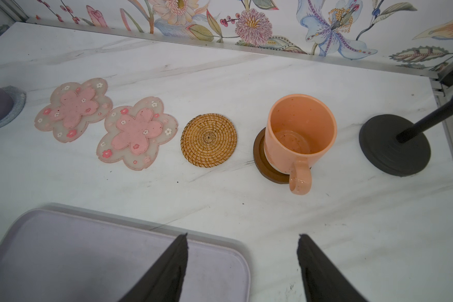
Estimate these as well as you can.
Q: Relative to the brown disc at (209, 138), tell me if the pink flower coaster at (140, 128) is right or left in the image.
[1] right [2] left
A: 2
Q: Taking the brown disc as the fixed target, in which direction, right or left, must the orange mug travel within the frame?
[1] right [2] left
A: 2
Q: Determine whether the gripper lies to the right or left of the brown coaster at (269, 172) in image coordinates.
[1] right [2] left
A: 2
